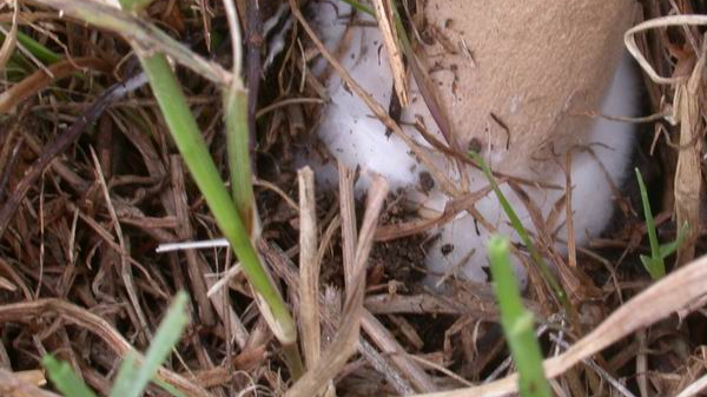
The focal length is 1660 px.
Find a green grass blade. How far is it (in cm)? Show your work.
Pixel: (215, 189)
Edge pixels: (149, 59), (292, 342)
Size in the image = √((292 − 149)² + (342 − 59)²) = 317 px
Real size ≈ 2.5 cm
Distance from the camera = focal length × real size / size in the image = 1660 × 2.5 / 317 = 13.1 cm
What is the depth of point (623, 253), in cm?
18.3
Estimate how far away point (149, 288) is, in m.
0.17
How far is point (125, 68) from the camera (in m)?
0.18
